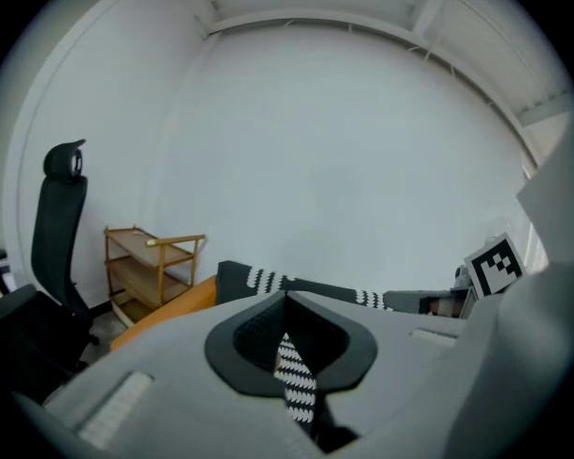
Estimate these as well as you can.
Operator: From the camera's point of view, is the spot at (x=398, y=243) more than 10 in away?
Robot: yes
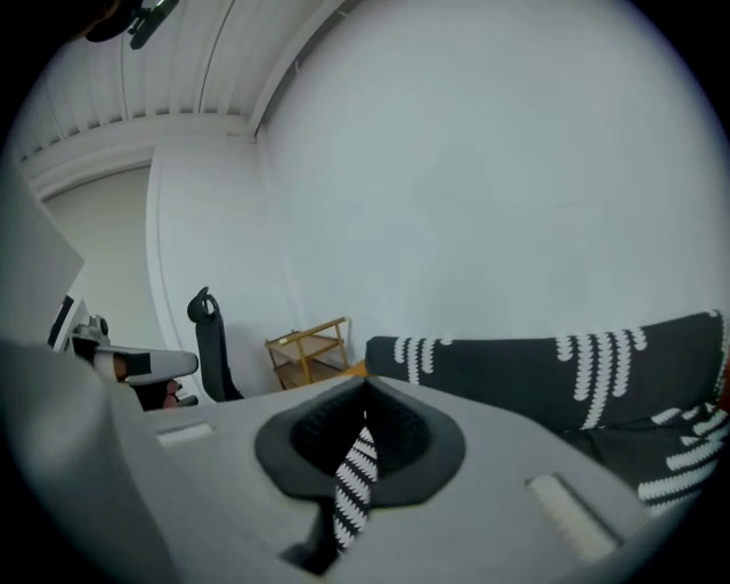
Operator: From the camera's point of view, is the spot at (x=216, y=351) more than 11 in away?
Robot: yes
